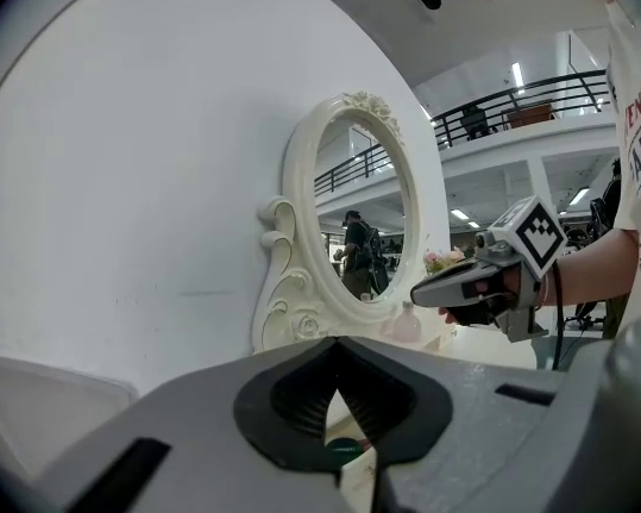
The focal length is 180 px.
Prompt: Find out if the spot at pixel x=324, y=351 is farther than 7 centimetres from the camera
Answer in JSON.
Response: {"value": true}

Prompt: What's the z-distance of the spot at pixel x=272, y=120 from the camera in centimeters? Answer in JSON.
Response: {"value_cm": 34.3}

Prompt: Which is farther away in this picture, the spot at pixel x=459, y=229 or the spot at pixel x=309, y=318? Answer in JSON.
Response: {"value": "spot at pixel x=459, y=229"}

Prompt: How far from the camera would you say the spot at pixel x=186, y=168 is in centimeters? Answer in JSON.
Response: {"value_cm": 25.8}

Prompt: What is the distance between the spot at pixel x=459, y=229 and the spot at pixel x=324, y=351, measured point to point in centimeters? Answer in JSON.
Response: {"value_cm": 697.0}

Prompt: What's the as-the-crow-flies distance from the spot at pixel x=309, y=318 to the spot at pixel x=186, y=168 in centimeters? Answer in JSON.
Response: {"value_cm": 35.3}

